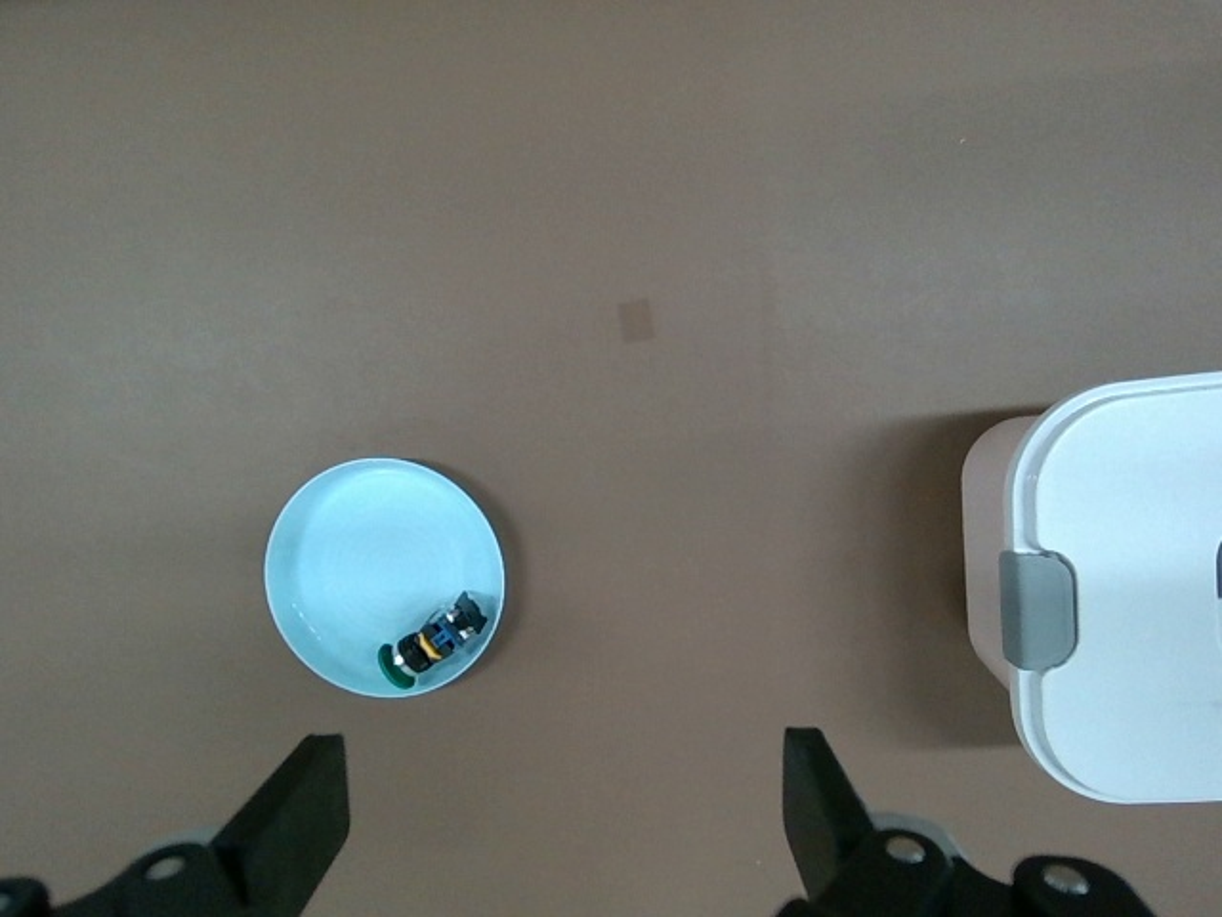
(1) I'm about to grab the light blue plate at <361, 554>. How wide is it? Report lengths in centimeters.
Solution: I'd say 18.5 centimeters.
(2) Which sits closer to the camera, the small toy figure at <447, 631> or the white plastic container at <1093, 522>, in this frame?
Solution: Looks like the white plastic container.
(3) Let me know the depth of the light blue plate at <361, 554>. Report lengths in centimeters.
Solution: I'd estimate 57.5 centimeters.
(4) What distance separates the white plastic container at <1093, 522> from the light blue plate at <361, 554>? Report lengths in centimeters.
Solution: roughly 49.0 centimeters
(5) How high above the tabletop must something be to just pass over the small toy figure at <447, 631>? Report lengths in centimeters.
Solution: Its top is 3.9 centimeters up.
